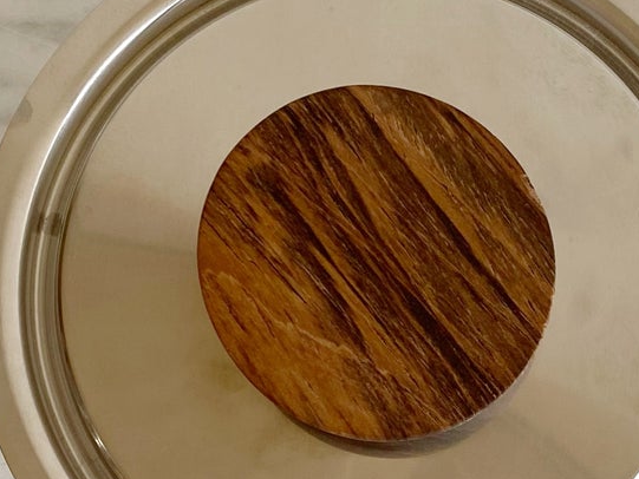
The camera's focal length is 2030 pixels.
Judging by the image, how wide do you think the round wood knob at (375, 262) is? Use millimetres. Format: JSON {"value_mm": 78}
